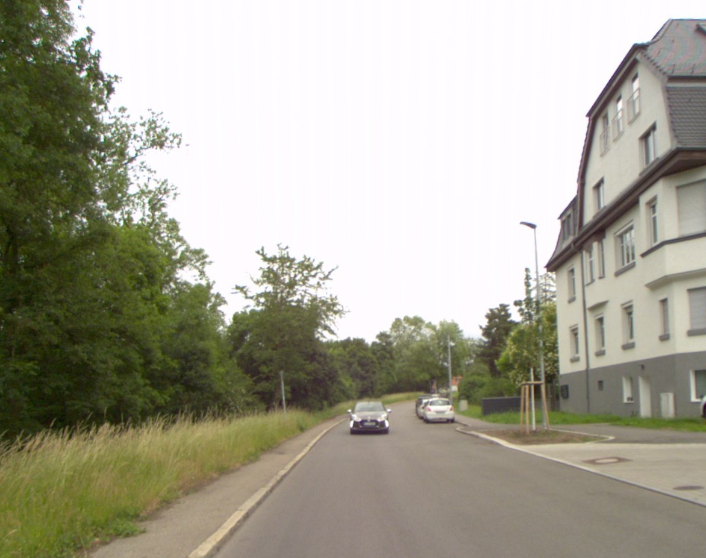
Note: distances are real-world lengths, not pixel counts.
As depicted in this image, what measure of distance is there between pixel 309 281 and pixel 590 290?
781 inches

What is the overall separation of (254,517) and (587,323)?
998 inches

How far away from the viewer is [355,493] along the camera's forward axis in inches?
362

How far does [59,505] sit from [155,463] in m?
2.94

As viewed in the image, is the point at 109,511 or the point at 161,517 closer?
the point at 109,511

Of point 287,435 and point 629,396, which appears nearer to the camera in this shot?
point 287,435

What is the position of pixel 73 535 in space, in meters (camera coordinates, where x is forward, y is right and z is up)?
(5.28, -2.94, -2.64)

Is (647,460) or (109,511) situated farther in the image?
(647,460)

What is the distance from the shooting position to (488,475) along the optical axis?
10994mm

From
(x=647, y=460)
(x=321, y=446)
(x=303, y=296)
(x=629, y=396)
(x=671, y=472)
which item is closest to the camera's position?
(x=671, y=472)

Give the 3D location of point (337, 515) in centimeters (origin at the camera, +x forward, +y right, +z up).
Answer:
(741, -24, -339)

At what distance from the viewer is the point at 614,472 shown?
1033cm

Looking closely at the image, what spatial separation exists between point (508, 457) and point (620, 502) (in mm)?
6378

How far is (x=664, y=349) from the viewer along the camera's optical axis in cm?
2057

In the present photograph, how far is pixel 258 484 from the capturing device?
32.4 ft

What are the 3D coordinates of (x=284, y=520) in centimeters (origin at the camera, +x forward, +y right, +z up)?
(714, -97, -335)

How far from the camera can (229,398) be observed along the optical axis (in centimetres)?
3599

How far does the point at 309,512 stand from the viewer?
25.2 feet

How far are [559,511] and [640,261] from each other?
18497mm

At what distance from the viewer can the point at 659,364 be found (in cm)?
2079

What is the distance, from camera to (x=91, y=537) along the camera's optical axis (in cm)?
564

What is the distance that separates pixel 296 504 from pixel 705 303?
1754 cm

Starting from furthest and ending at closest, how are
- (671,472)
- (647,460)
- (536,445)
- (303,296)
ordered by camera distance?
(303,296)
(536,445)
(647,460)
(671,472)
